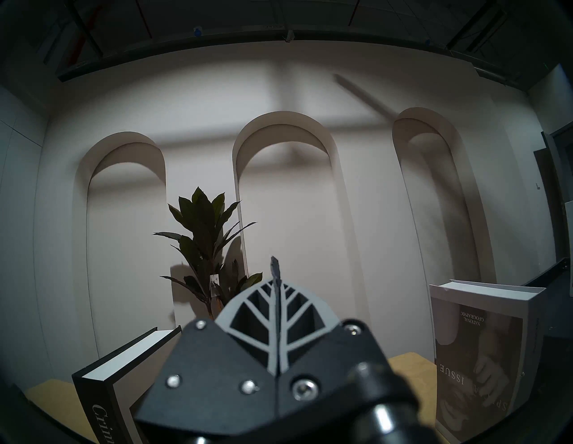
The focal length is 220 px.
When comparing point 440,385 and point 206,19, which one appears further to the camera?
point 206,19

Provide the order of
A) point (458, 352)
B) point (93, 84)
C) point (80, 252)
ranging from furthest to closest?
point (93, 84), point (80, 252), point (458, 352)

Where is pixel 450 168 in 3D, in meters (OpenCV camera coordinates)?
(1.640, -0.503, 1.899)

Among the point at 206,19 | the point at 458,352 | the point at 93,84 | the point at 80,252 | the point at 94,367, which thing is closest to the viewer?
the point at 94,367

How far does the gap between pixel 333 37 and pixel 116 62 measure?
212.4cm

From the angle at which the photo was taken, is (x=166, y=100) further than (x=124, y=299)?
Yes

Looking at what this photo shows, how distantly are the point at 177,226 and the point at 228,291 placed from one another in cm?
60.4

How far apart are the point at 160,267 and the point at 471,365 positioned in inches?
69.61

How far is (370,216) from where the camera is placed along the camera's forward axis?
1.55 m

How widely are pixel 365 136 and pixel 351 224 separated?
0.72 metres

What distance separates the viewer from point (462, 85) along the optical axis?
6.220ft

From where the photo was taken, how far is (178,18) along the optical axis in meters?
2.69

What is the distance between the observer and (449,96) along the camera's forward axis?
1.84 metres

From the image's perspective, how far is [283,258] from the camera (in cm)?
165.6

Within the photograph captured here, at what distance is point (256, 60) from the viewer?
5.692 feet

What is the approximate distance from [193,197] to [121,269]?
0.98 meters

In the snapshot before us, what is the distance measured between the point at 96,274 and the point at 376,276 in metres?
2.12

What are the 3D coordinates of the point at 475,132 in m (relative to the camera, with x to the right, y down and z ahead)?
(1.919, -0.870, 1.787)

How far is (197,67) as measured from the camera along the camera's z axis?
5.530ft

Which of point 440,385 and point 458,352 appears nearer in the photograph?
point 458,352

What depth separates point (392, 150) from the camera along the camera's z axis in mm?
1665

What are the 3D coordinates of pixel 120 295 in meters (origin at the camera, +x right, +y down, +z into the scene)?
(-1.213, 0.569, 1.499)

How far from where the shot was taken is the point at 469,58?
6.843 feet
